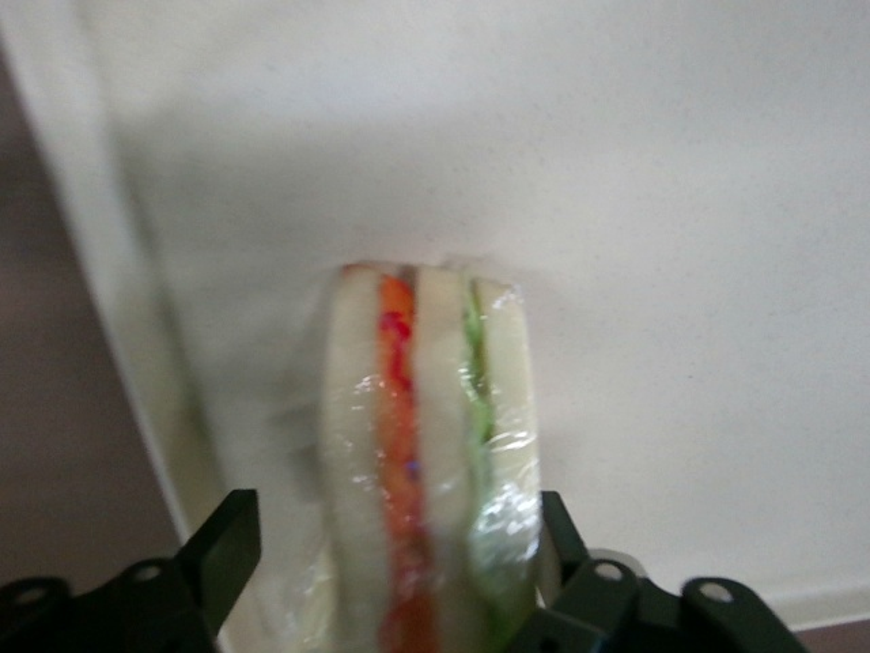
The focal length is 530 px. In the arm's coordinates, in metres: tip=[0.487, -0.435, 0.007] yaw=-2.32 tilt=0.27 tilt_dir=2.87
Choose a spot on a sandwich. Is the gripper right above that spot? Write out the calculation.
Sandwich: pixel (427, 450)
Going straight down, the gripper lands at: (398, 486)
Error right in the picture ≈ 0.006 m
Error up in the picture ≈ 0.042 m
Picture right, in the arm's axes = (cos(yaw), sin(yaw)) = (cos(-2.32), sin(-2.32)) = (-0.681, -0.732)
Picture up, in the arm's axes = (-sin(yaw), cos(yaw)) = (0.732, -0.681)
Move = error right · picture right + error up · picture up = 0.006 · (-0.681, -0.732) + 0.042 · (0.732, -0.681) = (0.027, -0.033) m
Target = tip + move = (0.487, -0.435) + (0.027, -0.033) = (0.514, -0.468) m
Length of the move = √(0.027² + (-0.033)²) = 0.043 m
Lined up (within 0.02 m)? 0.043 ≥ 0.02, so no
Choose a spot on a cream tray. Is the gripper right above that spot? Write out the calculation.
Cream tray: pixel (654, 204)
Going straight down, the gripper lands at: (398, 486)
Error right in the picture ≈ 0.074 m
Error up in the picture ≈ 0.088 m
Picture right, in the arm's axes = (cos(yaw), sin(yaw)) = (cos(-2.32), sin(-2.32)) = (-0.681, -0.732)
Picture up, in the arm's axes = (-sin(yaw), cos(yaw)) = (0.732, -0.681)
Move = error right · picture right + error up · picture up = 0.074 · (-0.681, -0.732) + 0.088 · (0.732, -0.681) = (0.014, -0.114) m
Target = tip + move = (0.487, -0.435) + (0.014, -0.114) = (0.501, -0.549) m
Length of the move = √(0.014² + (-0.114)²) = 0.115 m
Lined up (within 0.02 m)? 0.115 ≥ 0.02, so no
